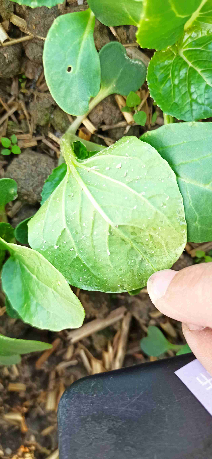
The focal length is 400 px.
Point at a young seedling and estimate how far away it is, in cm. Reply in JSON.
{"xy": [160, 344], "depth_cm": 15.4}
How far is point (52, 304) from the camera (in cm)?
11.2
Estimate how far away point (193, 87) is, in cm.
12.0
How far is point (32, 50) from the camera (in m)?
0.13
